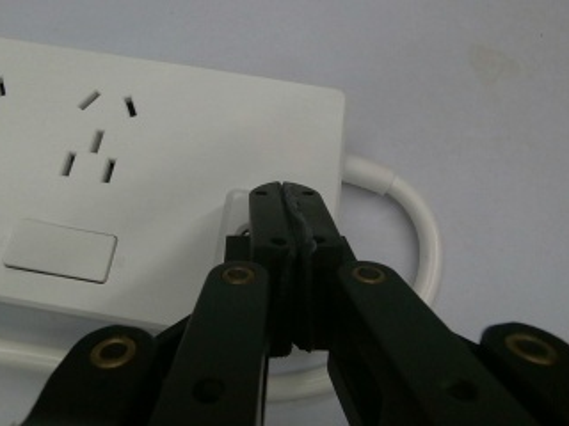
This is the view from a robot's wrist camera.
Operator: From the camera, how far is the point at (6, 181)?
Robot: 0.109 meters
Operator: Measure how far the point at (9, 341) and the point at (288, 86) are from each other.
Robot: 0.114 meters
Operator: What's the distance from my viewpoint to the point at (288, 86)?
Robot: 0.127 meters
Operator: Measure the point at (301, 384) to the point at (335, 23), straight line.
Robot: 0.145 meters
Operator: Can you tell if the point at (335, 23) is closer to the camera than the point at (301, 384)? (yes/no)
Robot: no
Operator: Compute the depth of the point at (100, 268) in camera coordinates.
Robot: 0.103 meters
